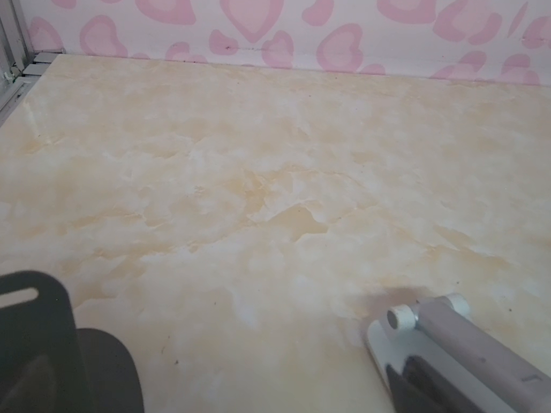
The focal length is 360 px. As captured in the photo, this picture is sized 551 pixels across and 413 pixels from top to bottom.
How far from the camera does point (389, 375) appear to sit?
8.12 inches

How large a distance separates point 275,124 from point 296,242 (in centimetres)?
13.2

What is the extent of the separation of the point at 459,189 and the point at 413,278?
0.11 meters

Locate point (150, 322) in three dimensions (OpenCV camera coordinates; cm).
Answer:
(-7.4, 6.2, 20.6)

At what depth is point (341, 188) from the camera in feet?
0.99

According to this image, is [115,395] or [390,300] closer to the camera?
[115,395]

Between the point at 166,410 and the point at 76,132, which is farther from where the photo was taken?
the point at 76,132

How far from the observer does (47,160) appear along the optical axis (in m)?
0.27

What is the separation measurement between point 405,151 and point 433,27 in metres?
0.19

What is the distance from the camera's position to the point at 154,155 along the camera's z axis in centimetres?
29.5

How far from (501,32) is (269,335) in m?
0.44

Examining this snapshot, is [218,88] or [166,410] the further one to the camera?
[218,88]

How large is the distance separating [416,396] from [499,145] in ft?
1.12

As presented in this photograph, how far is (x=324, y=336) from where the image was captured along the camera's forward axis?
0.22m

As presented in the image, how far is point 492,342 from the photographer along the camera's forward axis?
0.19 meters

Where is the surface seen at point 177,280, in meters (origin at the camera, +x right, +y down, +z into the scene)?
(-0.064, 0.044, 0.226)

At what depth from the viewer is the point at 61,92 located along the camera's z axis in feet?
1.09

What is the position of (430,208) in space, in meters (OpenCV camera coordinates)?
(0.117, 0.000, 0.302)

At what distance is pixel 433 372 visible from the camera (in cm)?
9.4

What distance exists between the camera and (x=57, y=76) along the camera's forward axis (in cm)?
35.0

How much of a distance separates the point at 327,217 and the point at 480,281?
0.10 meters

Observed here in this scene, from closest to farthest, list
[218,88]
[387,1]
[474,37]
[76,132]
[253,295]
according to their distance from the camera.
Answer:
1. [253,295]
2. [76,132]
3. [218,88]
4. [387,1]
5. [474,37]

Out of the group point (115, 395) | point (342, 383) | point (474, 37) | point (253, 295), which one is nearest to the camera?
point (115, 395)
